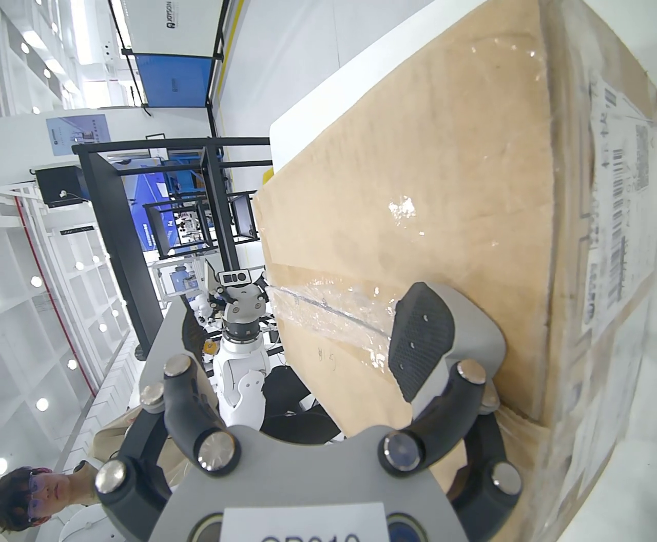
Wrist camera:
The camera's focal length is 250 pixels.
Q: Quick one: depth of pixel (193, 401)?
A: 7.0 cm
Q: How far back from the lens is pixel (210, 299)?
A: 40.6 cm
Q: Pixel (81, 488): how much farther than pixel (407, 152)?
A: 66.1 cm
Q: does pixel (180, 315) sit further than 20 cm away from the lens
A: nope
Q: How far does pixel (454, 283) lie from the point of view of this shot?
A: 9.1 cm
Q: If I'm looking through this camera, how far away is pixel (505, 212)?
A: 7.0 cm
